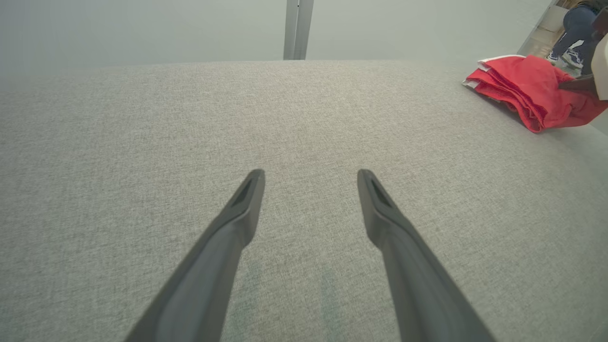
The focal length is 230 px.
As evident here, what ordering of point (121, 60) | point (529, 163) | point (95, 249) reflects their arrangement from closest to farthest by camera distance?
point (95, 249) < point (529, 163) < point (121, 60)

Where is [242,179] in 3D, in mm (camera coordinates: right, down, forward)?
(-51, 13, 192)

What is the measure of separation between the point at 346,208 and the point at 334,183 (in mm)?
25

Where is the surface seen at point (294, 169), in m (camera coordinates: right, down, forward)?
(-0.008, 0.005, 0.207)

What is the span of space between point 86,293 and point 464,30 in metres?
1.236

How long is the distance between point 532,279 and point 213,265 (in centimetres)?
25.1

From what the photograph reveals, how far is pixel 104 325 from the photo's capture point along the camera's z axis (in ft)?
0.386

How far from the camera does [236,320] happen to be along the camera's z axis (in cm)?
13.0

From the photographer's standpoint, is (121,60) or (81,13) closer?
(81,13)

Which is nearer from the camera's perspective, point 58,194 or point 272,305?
point 272,305

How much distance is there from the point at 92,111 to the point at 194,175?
14.7cm

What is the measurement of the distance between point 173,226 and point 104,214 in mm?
49

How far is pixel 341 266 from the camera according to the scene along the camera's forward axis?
159mm

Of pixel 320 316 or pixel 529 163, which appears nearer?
pixel 320 316

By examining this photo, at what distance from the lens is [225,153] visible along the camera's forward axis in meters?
0.209

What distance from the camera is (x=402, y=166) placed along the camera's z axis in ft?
0.758

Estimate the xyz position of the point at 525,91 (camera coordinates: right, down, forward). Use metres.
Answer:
(0.341, -0.111, 0.343)

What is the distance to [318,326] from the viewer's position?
0.136m

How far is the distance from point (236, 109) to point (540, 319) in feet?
1.062

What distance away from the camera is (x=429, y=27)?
32.27 inches

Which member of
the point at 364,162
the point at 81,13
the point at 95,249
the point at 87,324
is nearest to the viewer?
the point at 87,324

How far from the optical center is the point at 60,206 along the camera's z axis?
0.508ft

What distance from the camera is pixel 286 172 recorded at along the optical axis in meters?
0.203
